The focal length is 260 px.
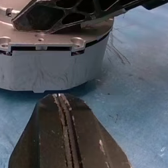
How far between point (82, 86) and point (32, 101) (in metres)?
0.04

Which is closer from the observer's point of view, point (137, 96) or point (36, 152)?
point (36, 152)

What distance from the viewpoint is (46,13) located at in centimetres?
12.0

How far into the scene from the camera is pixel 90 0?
0.392 ft

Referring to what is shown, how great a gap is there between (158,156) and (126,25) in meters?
0.16

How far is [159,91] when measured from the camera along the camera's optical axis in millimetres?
174

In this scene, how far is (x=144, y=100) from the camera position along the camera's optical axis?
0.535 ft

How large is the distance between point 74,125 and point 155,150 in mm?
69

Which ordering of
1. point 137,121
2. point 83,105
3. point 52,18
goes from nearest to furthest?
point 83,105
point 52,18
point 137,121

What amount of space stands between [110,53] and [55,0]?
9.8 cm

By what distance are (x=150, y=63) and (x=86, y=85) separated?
2.47 inches

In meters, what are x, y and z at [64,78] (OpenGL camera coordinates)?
(-0.011, 0.003, -0.136)

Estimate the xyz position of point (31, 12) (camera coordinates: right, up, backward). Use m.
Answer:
(-0.025, 0.034, -0.120)

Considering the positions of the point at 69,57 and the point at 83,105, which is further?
the point at 69,57

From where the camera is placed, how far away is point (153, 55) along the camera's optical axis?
0.21 metres

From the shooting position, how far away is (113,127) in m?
0.14

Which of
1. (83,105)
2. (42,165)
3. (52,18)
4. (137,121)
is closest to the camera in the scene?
(42,165)

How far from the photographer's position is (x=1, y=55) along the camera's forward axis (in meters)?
0.12

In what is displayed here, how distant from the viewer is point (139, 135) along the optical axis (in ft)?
0.45

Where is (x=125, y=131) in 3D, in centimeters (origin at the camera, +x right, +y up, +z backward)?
(2.0, -2.4, -13.8)

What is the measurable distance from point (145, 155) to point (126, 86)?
0.179 feet

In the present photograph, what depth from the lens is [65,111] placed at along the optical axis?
0.275ft
